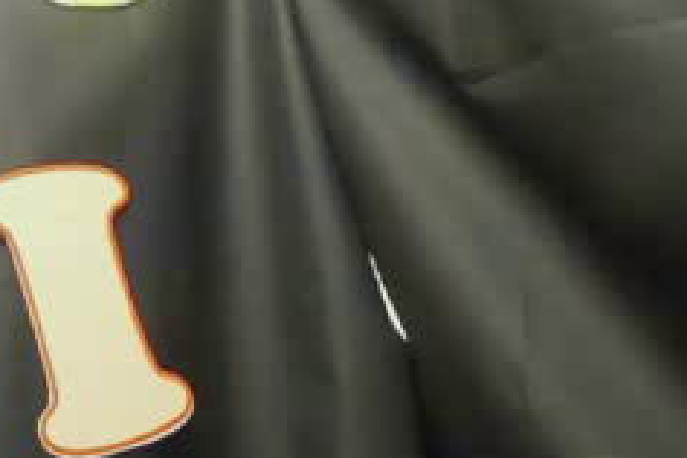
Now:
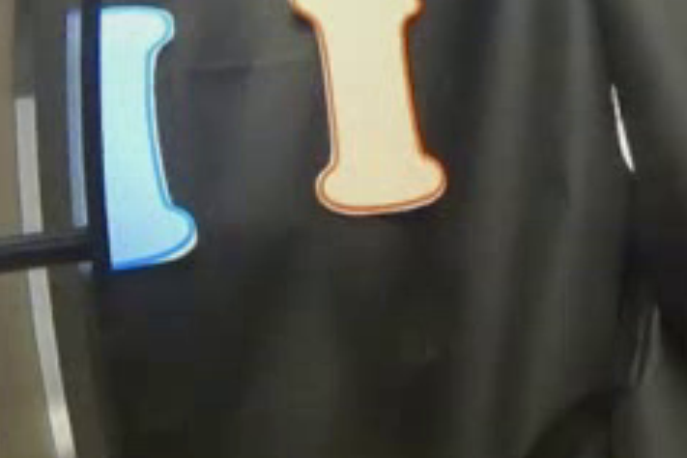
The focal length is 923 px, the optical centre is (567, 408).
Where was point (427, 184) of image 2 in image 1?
[171, 406]
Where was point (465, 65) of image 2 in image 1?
[194, 252]
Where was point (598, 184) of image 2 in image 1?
[373, 365]
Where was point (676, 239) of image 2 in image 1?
[472, 411]
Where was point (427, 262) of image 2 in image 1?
out of view
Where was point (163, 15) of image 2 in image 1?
out of view
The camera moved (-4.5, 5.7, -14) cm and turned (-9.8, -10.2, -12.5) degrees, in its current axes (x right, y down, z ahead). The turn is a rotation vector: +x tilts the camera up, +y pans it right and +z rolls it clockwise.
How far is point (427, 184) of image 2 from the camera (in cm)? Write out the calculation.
In image 1: (171, 406)
Lens distortion: too large to triangulate
Estimated depth ≈ 101.3 cm
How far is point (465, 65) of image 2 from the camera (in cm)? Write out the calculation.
In image 1: (194, 252)
Lens distortion: too large to triangulate
Estimated depth ≈ 103.1 cm
